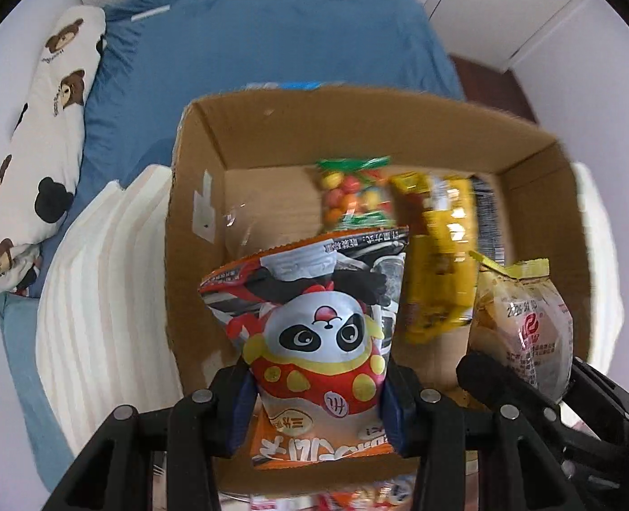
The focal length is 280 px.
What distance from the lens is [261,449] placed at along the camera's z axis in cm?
9.3

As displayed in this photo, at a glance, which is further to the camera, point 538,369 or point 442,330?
point 442,330

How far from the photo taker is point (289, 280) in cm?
8.6

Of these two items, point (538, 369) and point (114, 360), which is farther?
point (114, 360)

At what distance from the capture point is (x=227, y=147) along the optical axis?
0.585ft

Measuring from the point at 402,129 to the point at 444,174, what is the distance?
8.3 centimetres

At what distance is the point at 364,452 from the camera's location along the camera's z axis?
93 mm

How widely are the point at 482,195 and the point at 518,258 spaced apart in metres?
0.084

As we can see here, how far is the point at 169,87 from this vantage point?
54.4 centimetres

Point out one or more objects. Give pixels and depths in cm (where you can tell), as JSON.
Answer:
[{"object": "open cardboard box", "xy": [204, 154], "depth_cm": 16.4}, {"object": "cream ribbed blanket", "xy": [105, 302], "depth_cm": 19.5}, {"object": "blue bedsheet", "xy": [267, 46], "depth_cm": 56.7}, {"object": "long white pillow", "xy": [42, 145]}, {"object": "panda bag", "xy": [312, 325], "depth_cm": 8.6}]

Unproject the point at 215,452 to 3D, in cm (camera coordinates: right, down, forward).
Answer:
(-2.9, 5.7, 6.2)

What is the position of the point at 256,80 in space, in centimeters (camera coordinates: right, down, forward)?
(-13.6, -42.1, 55.7)

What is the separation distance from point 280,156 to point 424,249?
0.416 ft

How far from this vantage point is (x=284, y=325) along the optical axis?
8.7 cm

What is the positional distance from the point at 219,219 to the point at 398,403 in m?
0.171

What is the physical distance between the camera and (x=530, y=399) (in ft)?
0.284

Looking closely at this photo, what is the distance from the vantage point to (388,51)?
577mm

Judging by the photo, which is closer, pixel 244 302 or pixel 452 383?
pixel 244 302
